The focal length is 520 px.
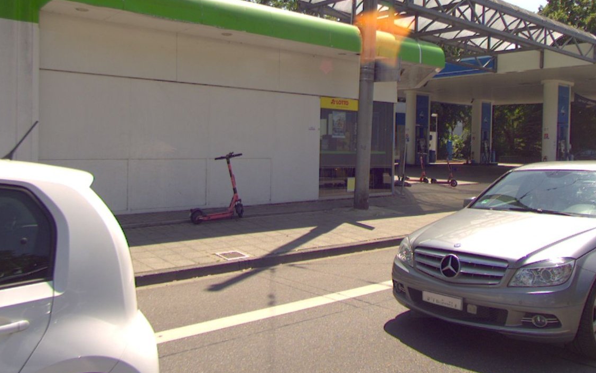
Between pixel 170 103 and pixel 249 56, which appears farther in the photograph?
pixel 249 56

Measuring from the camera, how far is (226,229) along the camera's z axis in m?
8.80

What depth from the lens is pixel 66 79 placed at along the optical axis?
342 inches

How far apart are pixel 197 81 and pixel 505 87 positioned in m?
25.6

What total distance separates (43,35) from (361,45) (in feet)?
20.5

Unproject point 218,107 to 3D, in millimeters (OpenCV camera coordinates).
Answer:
(-1622, -1546, 10571)

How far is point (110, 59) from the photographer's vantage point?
9084 mm

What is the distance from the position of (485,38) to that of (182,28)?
17.1m

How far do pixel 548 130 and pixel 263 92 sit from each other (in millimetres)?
20170

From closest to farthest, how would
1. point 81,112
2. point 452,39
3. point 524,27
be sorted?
point 81,112 → point 524,27 → point 452,39

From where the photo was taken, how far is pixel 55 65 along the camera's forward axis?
27.9ft

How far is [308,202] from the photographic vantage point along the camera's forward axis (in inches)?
474

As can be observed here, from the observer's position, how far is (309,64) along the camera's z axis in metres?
11.9

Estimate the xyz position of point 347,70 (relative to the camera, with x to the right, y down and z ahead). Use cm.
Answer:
(121, -274, 1267)

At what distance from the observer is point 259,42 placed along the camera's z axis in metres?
10.9

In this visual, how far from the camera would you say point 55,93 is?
8594 millimetres

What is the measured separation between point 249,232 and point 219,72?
3490 mm

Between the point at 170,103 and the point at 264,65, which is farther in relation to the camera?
the point at 264,65

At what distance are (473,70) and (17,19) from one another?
21.4 metres

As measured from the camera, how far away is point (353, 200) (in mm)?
12734

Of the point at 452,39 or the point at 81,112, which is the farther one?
the point at 452,39

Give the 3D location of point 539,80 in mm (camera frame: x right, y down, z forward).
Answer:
(12693, -5384, 27205)

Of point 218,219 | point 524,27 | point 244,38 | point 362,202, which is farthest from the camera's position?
point 524,27
